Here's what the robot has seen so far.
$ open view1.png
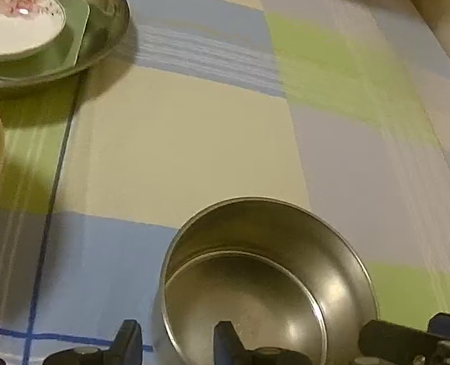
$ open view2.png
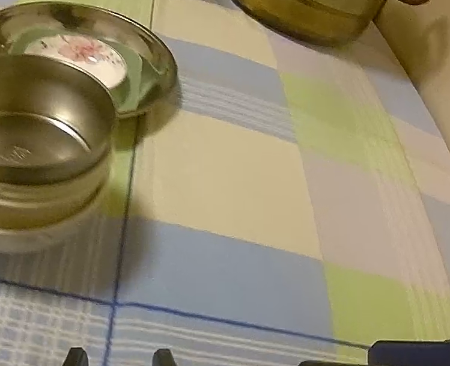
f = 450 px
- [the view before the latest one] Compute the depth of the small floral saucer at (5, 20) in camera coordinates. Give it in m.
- It's about 0.340 meters away.
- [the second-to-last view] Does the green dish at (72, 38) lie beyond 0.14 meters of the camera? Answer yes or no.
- yes
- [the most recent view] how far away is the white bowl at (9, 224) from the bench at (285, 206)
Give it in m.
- Best guess: 0.257 meters.
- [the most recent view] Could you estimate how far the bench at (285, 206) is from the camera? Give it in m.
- About 0.414 meters from the camera.
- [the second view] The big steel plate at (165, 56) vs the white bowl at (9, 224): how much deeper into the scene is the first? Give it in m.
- Around 0.246 meters, I think.
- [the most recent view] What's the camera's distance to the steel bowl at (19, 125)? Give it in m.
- I'd estimate 0.279 meters.
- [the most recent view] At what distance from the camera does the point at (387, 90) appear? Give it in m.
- Roughly 0.687 meters.
